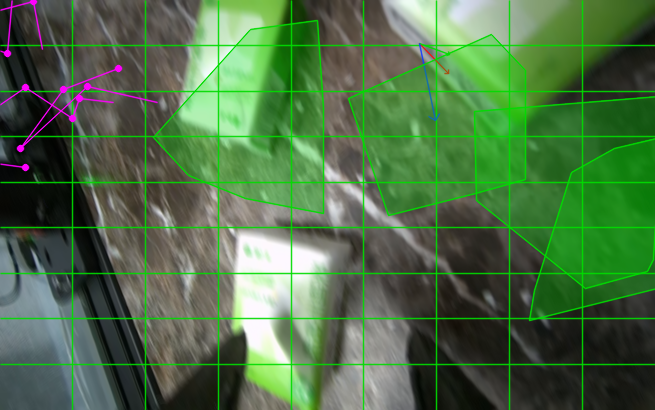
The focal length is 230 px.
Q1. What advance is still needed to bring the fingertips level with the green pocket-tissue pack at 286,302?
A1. 0.6 inches.

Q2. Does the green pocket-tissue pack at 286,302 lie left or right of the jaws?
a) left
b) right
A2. a)

